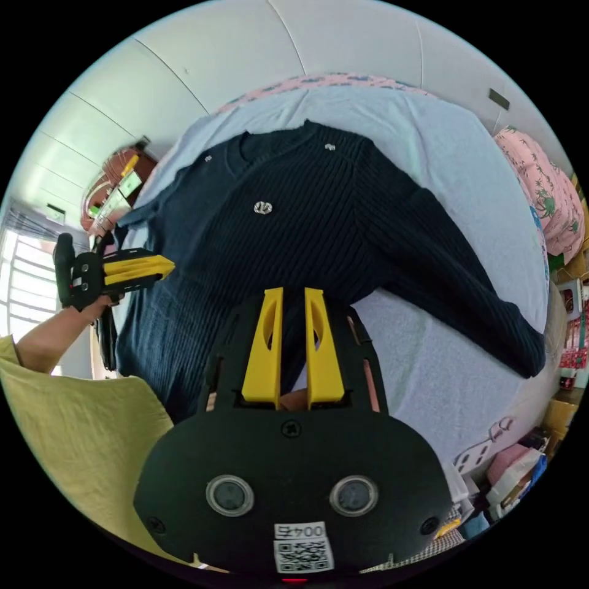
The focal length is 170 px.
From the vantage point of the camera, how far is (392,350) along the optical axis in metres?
0.178

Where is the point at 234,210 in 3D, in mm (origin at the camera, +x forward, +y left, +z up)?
(263, 107, 155)

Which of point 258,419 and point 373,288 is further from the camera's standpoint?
point 373,288

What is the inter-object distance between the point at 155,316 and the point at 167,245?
0.162 metres

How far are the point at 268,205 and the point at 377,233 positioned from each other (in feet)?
0.557

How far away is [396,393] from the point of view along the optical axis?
0.551 ft

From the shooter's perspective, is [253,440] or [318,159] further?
[318,159]

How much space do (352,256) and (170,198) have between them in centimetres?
50.1

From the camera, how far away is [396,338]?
0.586 feet

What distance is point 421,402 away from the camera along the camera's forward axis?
0.510 feet

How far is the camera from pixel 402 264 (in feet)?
0.571

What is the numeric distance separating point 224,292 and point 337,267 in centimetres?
16.7

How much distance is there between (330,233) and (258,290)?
122 mm

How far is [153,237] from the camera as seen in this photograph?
1.126ft

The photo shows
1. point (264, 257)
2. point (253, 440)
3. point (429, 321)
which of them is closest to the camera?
point (253, 440)

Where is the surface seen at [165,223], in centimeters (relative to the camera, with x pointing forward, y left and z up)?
(33.7, 33.4, 19.6)

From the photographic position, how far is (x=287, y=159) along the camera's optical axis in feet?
0.831

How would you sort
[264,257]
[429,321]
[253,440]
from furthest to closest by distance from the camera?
[264,257] > [429,321] > [253,440]

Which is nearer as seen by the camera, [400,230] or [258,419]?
[258,419]

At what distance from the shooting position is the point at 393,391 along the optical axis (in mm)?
169

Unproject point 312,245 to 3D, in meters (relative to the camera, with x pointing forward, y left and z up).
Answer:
(0.216, -0.022, 0.071)

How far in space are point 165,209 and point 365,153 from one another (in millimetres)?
496

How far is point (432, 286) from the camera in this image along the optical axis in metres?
0.160
